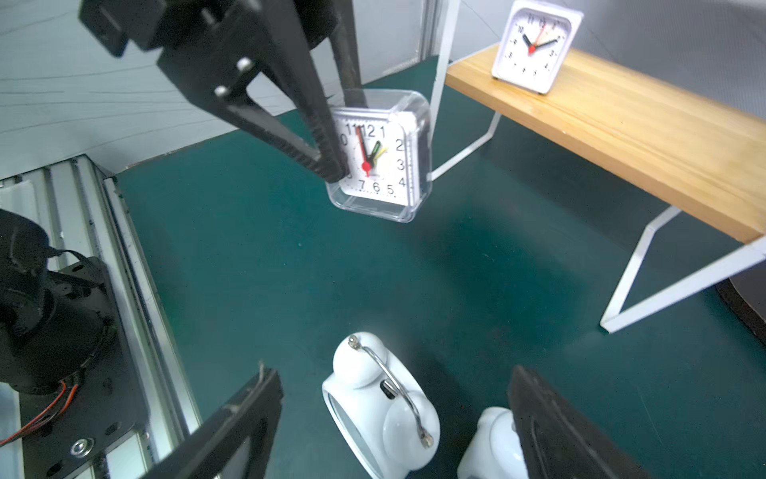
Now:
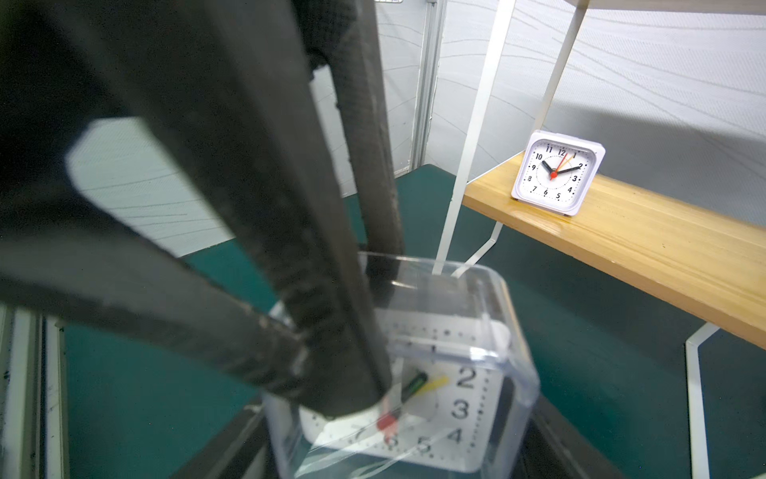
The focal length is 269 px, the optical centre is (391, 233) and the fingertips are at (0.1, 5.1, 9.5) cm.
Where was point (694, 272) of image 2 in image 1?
[636, 142]
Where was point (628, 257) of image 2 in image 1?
[580, 130]
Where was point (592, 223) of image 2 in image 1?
[563, 102]
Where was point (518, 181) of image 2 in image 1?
[499, 57]
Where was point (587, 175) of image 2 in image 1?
[562, 48]
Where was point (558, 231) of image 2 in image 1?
[530, 109]
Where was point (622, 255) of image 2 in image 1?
[577, 128]
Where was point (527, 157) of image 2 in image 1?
[508, 29]
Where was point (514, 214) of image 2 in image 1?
[493, 94]
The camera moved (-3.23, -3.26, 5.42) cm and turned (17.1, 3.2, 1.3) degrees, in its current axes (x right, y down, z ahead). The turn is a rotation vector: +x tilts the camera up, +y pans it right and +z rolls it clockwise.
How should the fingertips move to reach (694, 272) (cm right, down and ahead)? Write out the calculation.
In image 1: (636, 142)
Lens distortion: small
Corrected for the turn = (636, 142) rotated by (-17.1, -3.2, -1.3) degrees = (597, 223)
Parallax in x = 597 - 694 = -97 px
Pixels from centre = 597 - 391 = 206 px
Depth = (focal length * move right - pixels from centre * move ahead) / parallax = (269 * (-3.23) - 206 * 5.42) / (-97) = (-868.87 - 1116.52) / (-97) = -1985.39 / (-97) = 20.5 cm
Right of the camera: about 23.2 cm
Down from the camera: about 2.8 cm
From the fingertips = (right, down, depth) - fingertips = (23.2, 2.8, 20.5) - (0.1, 5.1, 9.5) = (23.1, -2.3, 11.0) cm
Would the fingertips close on that exact spot? no
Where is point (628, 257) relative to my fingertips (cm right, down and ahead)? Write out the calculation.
In image 1: (580, 130)
Lens distortion: small
Corrected for the turn = (580, 130) rotated by (-17.1, -3.2, -1.3) degrees = (546, 213)
Parallax in x = 546 - 628 = -82 px
Pixels from centre = 546 - 391 = 155 px
Depth = (focal length * move right - pixels from centre * move ahead) / parallax = (269 * (-3.23) - 155 * 5.42) / (-82) = (-868.87 - 840.1) / (-82) = -1708.97 / (-82) = 20.8 cm
Right of the camera = (x - centre x) * depth / focal length = (628 - 391) * 20.8 / 269 = 18.3 cm
Down from the camera = (y - centre y) * depth / focal length = (257 - 233) * 20.8 / 269 = 1.9 cm
From the fingertips = (right, down, depth) - fingertips = (18.3, 1.9, 20.8) - (0.1, 5.1, 9.5) = (18.2, -3.2, 11.3) cm
Would the fingertips close on that exact spot? no
